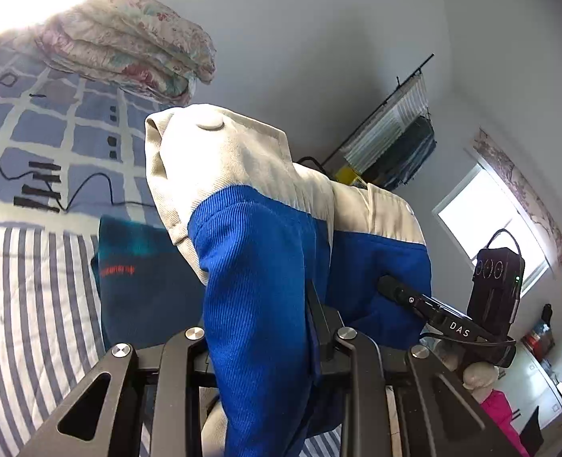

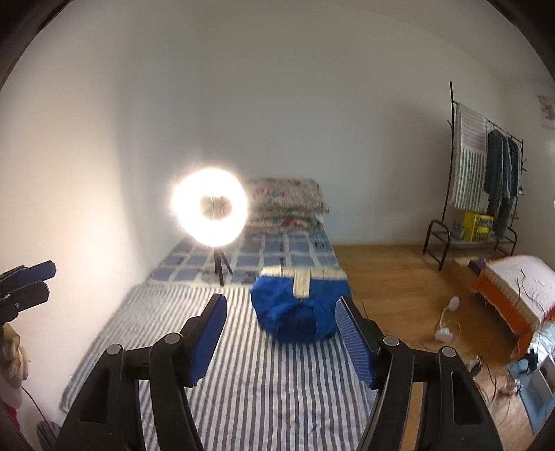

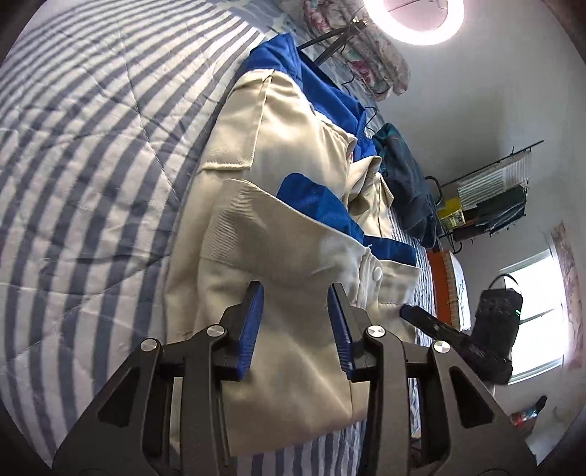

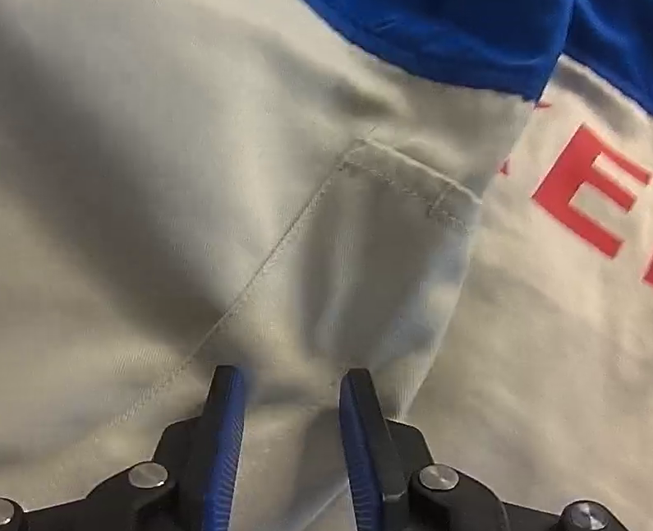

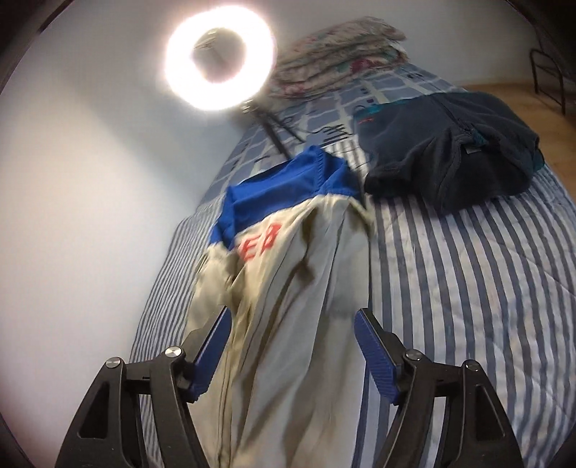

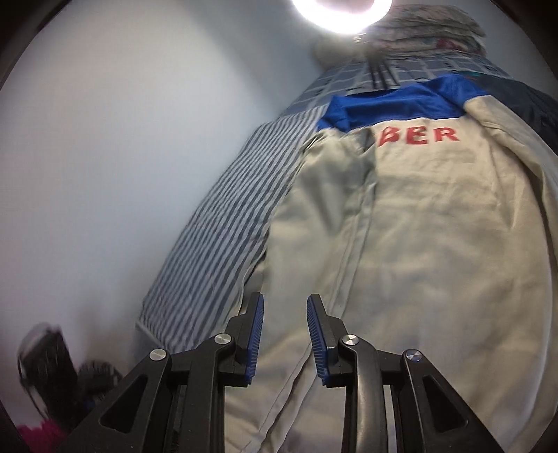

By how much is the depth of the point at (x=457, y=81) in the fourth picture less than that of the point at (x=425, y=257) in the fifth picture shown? 0.069 metres
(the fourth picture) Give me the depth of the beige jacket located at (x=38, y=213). Around 0.117 metres
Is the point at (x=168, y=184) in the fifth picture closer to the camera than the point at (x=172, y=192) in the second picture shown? Yes
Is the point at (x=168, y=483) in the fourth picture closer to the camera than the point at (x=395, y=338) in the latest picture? Yes
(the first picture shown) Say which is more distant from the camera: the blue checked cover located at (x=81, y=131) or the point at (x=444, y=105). The point at (x=444, y=105)
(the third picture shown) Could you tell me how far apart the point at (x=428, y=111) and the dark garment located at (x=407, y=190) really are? Around 1.725 metres
